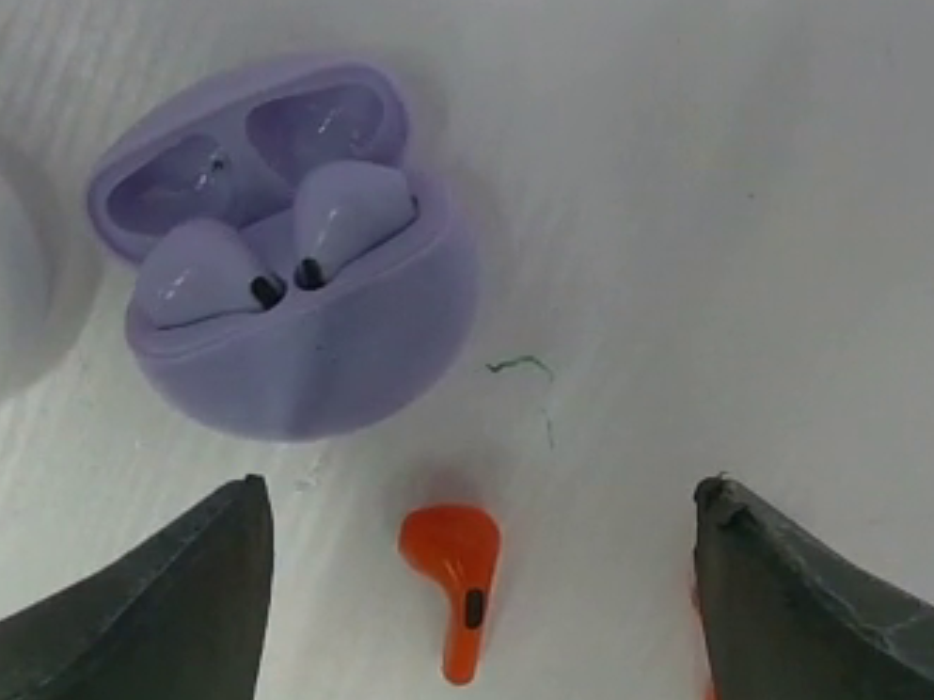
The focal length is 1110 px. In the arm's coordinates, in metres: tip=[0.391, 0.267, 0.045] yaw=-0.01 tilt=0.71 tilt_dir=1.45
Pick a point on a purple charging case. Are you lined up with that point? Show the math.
Purple charging case: at (323, 365)
Going straight down, the gripper lands at: (465, 443)
Gap right in the picture ≈ -0.021 m
Gap up in the picture ≈ 0.018 m
Picture right, in the arm's axes = (cos(yaw), sin(yaw)) = (cos(-0.01), sin(-0.01)) = (1.000, -0.010)
Picture up, in the arm's axes = (-sin(yaw), cos(yaw)) = (0.010, 1.000)
Move = gap right × picture right + gap up × picture up = -0.021 × (1.000, -0.010) + 0.018 × (0.010, 1.000) = (-0.021, 0.018) m
Target = tip + move = (0.391, 0.267) + (-0.021, 0.018) = (0.370, 0.285) m
Distance to move = √((-0.021)² + 0.018²) = 0.028 m
Lined up (within 0.02 m)? 0.028 ≥ 0.02, so no
